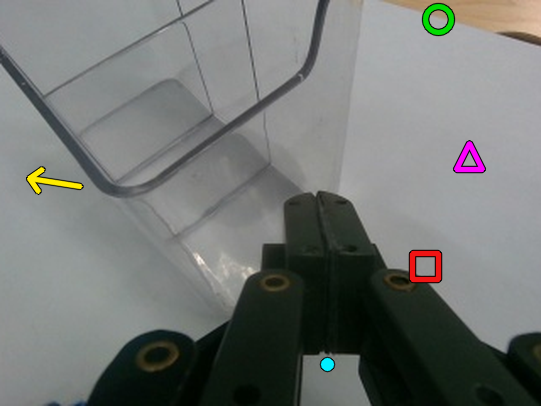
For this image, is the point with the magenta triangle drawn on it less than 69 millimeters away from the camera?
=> no
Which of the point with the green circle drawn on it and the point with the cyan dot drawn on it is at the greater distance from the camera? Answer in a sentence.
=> Between the point with the green circle drawn on it and the point with the cyan dot drawn on it, the more distant from the lens is the point with the green circle drawn on it.
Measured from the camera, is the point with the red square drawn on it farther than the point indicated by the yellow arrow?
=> no
